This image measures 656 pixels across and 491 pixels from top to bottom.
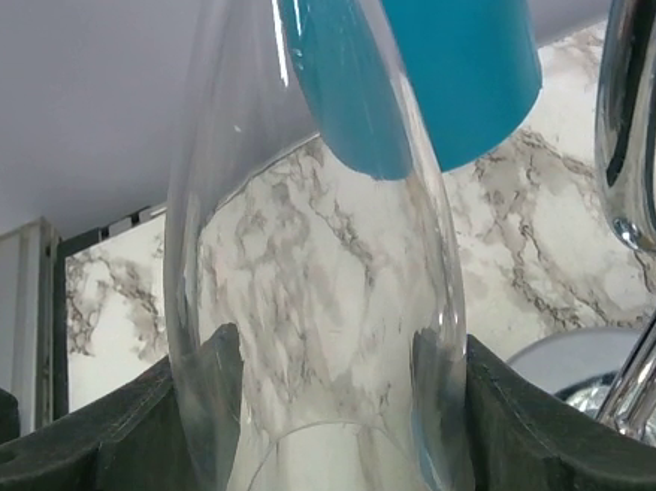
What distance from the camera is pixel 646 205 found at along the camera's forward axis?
10.5cm

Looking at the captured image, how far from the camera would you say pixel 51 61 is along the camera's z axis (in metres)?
0.46

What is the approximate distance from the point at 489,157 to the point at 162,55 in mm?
269

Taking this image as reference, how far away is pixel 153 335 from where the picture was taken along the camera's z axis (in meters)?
0.42

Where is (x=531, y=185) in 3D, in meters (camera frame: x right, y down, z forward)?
(0.143, -0.042, 0.407)

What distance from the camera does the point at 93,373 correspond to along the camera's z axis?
409mm

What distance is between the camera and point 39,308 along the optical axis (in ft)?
1.54

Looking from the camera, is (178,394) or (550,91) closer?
(178,394)

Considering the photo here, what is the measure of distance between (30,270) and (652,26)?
20.49 inches

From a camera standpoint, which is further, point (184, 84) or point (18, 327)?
point (184, 84)

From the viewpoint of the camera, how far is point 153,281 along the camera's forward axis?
45.3cm

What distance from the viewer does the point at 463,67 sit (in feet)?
0.56

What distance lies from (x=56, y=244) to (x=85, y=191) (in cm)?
5.4

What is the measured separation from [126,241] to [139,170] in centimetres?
7.5

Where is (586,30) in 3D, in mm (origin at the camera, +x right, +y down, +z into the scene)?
(228, -190, 510)

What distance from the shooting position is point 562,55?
0.49 m

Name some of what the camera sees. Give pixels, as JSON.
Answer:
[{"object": "clear wine glass", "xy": [316, 285]}]

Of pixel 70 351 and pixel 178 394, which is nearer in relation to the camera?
pixel 178 394
